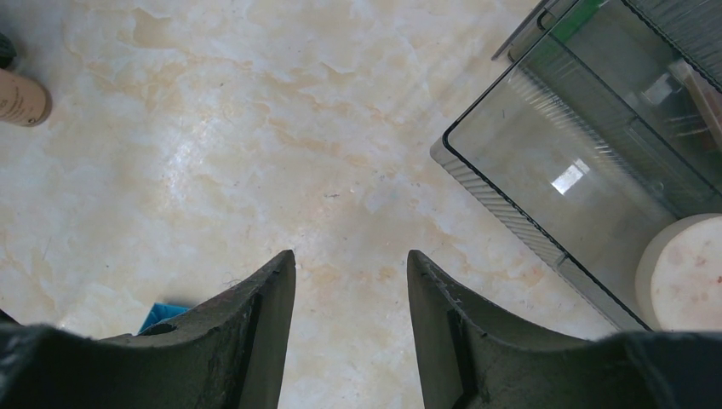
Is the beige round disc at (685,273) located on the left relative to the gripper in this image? no
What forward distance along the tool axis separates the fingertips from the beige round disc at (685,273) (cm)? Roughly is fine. 3
